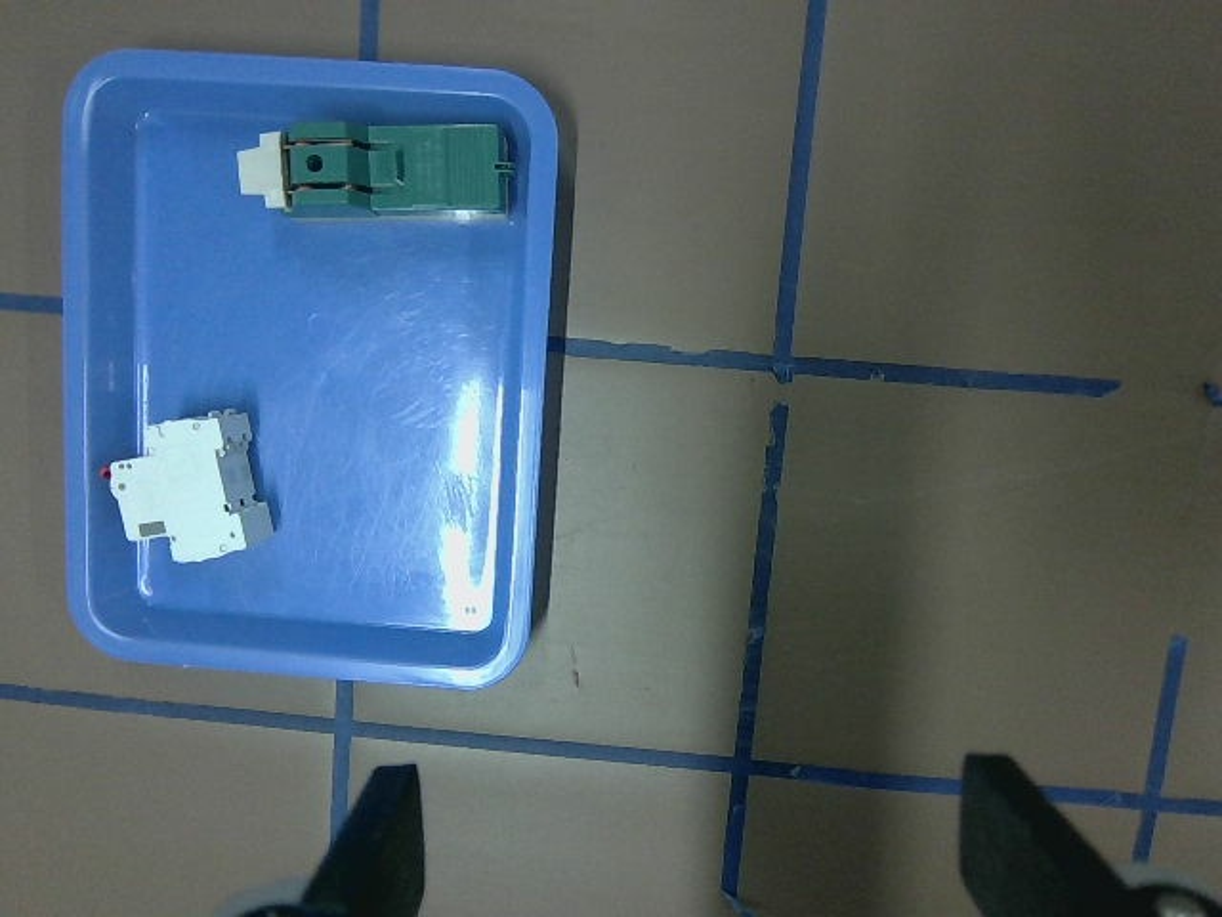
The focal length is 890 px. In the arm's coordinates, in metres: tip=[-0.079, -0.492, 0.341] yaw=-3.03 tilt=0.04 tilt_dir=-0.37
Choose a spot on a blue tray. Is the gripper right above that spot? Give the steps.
Blue tray: pixel (379, 344)
Where the gripper would land: (666, 505)
Gap right in the picture ≈ -0.160 m
Gap up in the picture ≈ 0.094 m
Picture right, in the arm's axes = (cos(yaw), sin(yaw)) = (cos(-3.03), sin(-3.03)) = (-0.994, -0.111)
Picture up, in the arm's axes = (-sin(yaw), cos(yaw)) = (0.111, -0.994)
Move = gap right × picture right + gap up × picture up = -0.160 × (-0.994, -0.111) + 0.094 × (0.111, -0.994) = (0.169, -0.076) m
Goal = tip + move = (-0.079, -0.492) + (0.169, -0.076) = (0.090, -0.568) m
Length of the move = √(0.169² + (-0.076)²) = 0.185 m
Lined up (within 0.02 m)? 0.185 ≥ 0.02, so no
